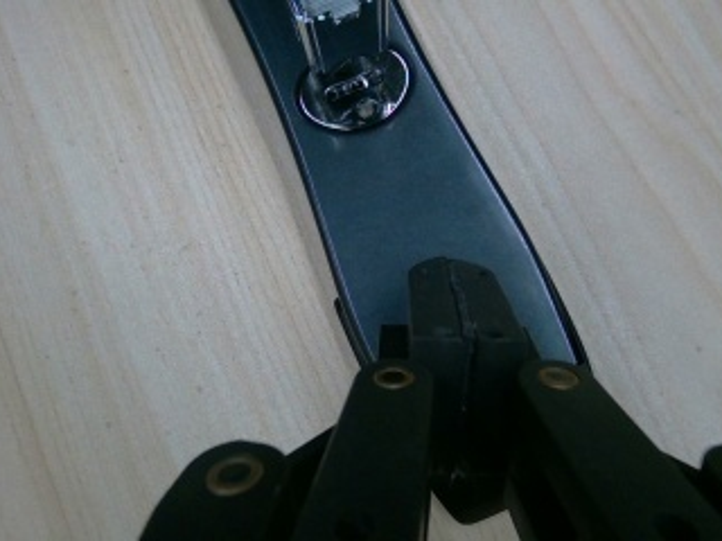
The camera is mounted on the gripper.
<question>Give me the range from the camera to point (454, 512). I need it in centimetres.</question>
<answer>8.9cm</answer>
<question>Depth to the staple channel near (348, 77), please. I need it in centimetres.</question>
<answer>11.8cm</answer>
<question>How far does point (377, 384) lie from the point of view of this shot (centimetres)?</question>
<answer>7.0cm</answer>
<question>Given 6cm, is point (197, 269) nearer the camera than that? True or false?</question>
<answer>False</answer>
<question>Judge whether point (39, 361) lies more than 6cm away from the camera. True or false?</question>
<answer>True</answer>
